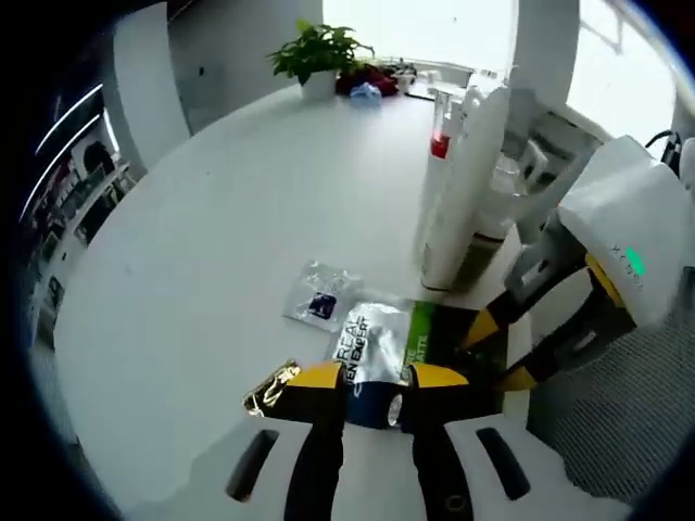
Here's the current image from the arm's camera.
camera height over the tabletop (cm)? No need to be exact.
19 centimeters
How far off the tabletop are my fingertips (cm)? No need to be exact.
6 centimeters
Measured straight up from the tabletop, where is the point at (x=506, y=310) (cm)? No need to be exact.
6 centimeters
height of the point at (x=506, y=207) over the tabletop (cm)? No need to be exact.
11 centimeters
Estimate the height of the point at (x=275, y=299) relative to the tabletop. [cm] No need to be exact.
0 centimeters
